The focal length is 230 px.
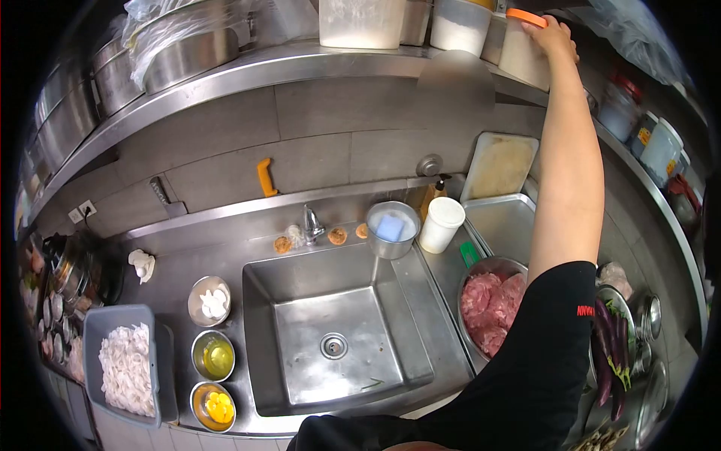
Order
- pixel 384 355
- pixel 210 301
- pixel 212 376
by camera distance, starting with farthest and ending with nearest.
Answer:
pixel 384 355
pixel 210 301
pixel 212 376

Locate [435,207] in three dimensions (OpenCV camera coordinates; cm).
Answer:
(20.5, -6.3, 69.3)

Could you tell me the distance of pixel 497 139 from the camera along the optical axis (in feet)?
2.45

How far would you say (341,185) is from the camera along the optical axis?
30.69 inches

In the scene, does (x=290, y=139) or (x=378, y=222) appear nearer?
(x=290, y=139)

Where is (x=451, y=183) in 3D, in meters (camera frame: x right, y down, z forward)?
(0.339, -0.184, 0.899)

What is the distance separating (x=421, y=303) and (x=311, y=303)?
0.60 m

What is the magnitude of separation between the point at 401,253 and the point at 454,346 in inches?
14.13

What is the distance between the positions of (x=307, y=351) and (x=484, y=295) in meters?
0.75

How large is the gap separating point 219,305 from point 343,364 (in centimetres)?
55.7

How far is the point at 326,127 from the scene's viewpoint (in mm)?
592

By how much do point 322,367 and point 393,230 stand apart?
0.65 m

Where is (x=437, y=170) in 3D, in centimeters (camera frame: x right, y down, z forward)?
(25.7, -22.1, 83.5)

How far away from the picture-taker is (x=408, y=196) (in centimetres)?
84.6

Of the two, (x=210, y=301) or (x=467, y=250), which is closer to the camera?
(x=210, y=301)

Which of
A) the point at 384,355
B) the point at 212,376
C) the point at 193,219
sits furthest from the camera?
the point at 384,355

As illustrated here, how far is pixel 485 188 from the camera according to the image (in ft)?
3.16

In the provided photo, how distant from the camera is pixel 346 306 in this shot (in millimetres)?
1045

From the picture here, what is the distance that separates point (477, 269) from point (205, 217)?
92.2 centimetres

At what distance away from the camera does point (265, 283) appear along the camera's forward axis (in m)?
0.86

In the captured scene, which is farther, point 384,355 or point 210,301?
point 384,355

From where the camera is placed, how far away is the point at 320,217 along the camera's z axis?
0.84 metres

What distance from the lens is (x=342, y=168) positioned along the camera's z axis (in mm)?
725
